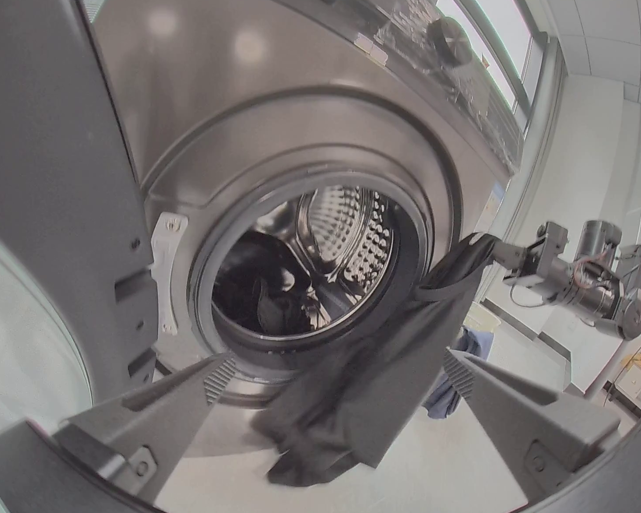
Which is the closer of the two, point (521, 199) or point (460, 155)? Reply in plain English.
Of point (521, 199) and point (460, 155), the camera is closer to point (460, 155).
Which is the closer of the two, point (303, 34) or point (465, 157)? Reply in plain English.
Of point (303, 34) and point (465, 157), the camera is closer to point (303, 34).
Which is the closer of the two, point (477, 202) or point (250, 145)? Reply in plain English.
Of point (477, 202) and point (250, 145), the camera is closer to point (250, 145).
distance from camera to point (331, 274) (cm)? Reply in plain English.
The camera sees point (331, 274) at a depth of 66.5 centimeters.
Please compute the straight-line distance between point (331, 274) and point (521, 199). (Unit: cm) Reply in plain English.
The distance from point (331, 274) to point (521, 199) is 208.3 centimeters.
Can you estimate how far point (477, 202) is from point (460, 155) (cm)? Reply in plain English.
The actual distance between point (460, 155) and point (477, 202) is close to 10.4 centimeters.
